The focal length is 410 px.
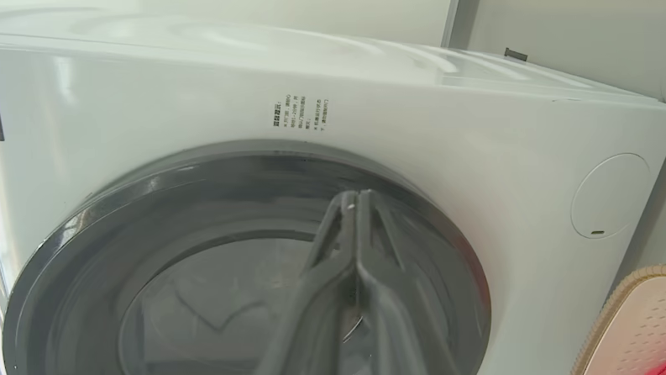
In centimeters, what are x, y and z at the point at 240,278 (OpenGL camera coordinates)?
(-10.3, -10.2, -47.4)

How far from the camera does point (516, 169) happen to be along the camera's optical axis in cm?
43.8

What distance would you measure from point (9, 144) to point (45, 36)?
3.95 inches

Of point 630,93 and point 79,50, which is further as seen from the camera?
point 630,93

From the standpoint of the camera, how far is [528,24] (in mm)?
807

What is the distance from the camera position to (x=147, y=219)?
387 mm

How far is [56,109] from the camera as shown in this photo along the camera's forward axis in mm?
364

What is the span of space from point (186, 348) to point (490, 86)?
1.491 feet

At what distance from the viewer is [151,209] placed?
383 mm

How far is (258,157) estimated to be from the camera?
0.38m

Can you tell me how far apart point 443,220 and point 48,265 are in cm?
37.2

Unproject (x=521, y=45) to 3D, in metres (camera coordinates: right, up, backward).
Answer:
(0.391, 0.296, -0.826)

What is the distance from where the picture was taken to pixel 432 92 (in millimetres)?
396

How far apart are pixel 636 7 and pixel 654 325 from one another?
44.5 centimetres

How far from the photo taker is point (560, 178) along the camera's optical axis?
0.45m

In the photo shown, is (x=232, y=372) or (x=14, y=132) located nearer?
(x=14, y=132)

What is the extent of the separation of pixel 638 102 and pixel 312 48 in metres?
0.39

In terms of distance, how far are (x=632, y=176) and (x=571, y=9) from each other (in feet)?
1.22

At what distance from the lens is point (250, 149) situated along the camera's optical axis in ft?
1.23

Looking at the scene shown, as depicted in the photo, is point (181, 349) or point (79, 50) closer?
point (79, 50)

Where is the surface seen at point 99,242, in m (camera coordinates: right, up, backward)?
(-0.207, -0.049, -0.386)
